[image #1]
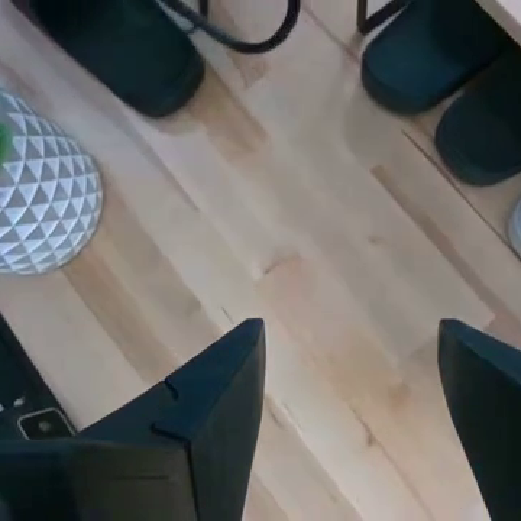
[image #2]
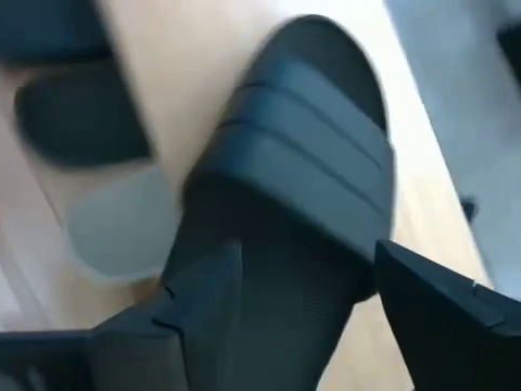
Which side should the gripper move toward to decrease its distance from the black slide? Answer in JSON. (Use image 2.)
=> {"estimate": "left"}
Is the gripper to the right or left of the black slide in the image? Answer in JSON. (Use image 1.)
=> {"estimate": "left"}
